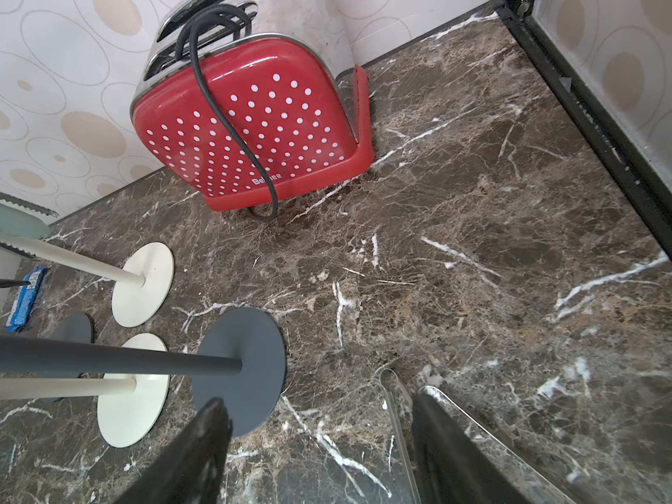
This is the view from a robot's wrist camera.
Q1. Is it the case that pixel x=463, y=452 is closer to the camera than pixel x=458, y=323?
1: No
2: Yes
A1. 2

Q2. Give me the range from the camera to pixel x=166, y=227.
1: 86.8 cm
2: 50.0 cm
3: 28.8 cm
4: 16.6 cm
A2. 2

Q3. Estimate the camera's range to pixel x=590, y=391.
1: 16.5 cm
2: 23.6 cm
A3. 2

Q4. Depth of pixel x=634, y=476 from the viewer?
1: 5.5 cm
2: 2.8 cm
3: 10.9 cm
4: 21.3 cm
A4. 4

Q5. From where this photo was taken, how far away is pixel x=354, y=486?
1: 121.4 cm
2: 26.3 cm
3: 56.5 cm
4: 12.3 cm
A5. 2

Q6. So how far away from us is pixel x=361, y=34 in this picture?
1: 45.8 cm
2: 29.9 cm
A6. 1

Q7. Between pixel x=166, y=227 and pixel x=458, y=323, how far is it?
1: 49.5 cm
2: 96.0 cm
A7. 1

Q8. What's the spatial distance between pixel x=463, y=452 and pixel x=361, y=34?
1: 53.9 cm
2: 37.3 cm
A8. 1

